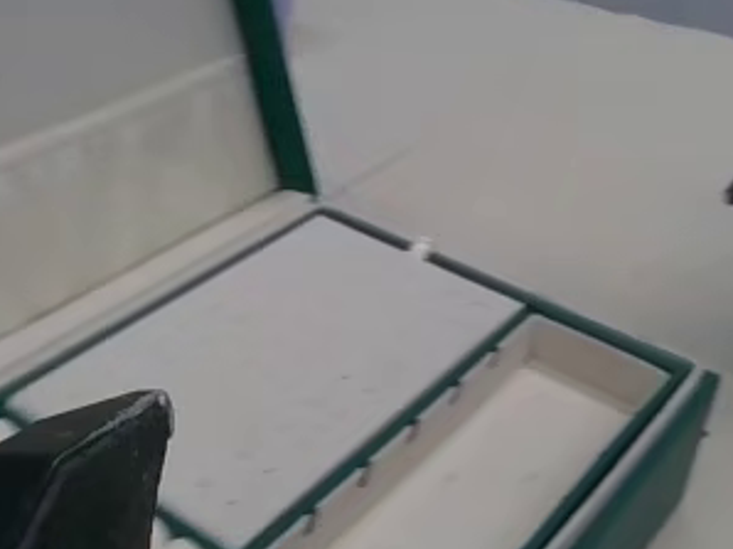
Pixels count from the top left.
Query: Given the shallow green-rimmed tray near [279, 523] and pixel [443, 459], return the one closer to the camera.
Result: the shallow green-rimmed tray near [279, 523]
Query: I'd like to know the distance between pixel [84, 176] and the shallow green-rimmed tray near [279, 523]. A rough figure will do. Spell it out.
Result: seventeen centimetres
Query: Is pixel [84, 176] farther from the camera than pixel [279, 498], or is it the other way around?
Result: pixel [84, 176]
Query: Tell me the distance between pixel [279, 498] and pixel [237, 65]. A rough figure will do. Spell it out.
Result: nineteen centimetres
